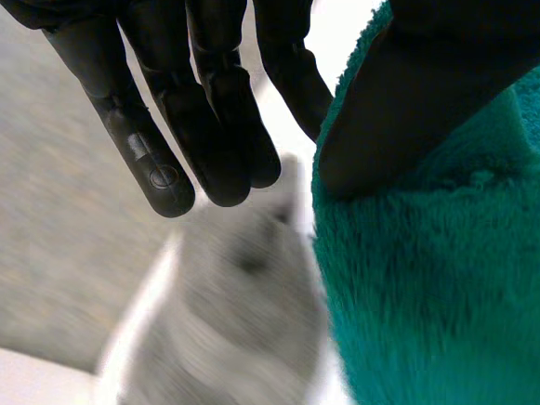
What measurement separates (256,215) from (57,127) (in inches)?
16.37

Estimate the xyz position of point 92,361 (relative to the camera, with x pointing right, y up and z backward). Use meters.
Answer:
(-0.305, -0.274, -0.615)

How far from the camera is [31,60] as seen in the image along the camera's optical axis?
1.705ft

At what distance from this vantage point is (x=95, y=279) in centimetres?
60.1

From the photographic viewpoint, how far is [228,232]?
27.2 cm

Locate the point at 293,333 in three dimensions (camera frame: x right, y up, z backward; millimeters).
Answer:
(16, -89, -246)

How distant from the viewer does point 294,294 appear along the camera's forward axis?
257 mm

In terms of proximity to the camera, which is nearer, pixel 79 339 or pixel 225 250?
pixel 225 250

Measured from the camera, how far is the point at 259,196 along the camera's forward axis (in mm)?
335

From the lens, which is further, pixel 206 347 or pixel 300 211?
pixel 300 211

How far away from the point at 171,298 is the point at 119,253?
0.367 m

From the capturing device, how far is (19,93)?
51.9 cm

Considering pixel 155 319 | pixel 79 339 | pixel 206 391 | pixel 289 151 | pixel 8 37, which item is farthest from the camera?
pixel 79 339

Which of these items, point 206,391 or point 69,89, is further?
point 69,89

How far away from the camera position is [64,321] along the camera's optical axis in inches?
23.25

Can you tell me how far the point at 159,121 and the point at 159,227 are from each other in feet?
0.591

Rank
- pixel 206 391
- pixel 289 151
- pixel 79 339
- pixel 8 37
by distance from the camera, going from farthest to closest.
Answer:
1. pixel 79 339
2. pixel 8 37
3. pixel 289 151
4. pixel 206 391

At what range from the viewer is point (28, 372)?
1.746 feet

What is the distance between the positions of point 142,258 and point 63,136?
0.762 ft

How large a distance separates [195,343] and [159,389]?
5.1cm

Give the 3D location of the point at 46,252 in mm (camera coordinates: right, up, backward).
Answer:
(-351, -78, -565)

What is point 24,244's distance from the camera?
1.806 ft

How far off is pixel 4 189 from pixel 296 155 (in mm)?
441
